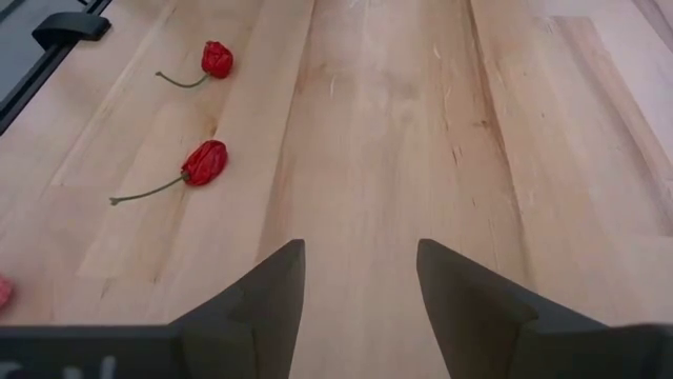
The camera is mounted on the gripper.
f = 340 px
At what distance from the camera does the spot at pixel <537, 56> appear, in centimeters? 25.7
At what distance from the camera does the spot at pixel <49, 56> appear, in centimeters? 28.1
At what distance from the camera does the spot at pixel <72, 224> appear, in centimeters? 19.2
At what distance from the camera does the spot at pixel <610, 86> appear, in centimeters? 23.5
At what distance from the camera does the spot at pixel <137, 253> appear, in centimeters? 18.1
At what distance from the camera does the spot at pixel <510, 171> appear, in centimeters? 20.0
